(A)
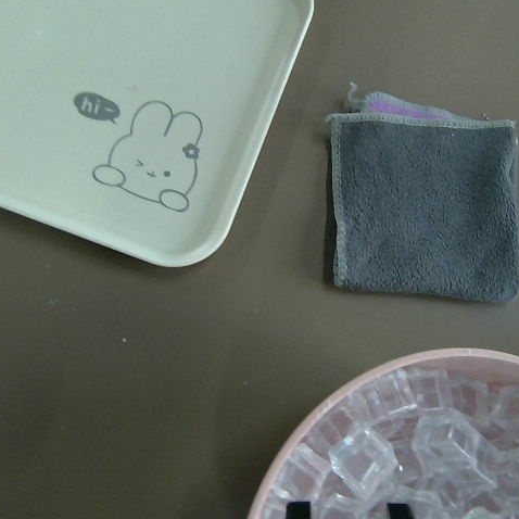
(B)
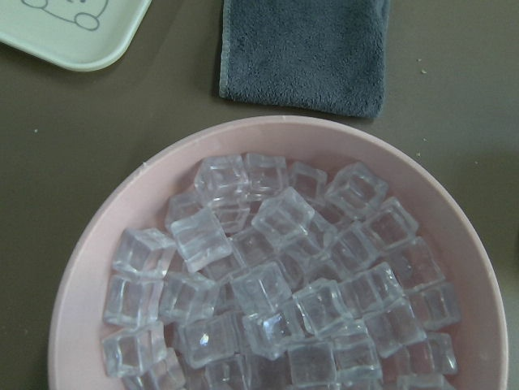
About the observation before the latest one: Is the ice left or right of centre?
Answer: right
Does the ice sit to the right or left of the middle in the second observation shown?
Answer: left
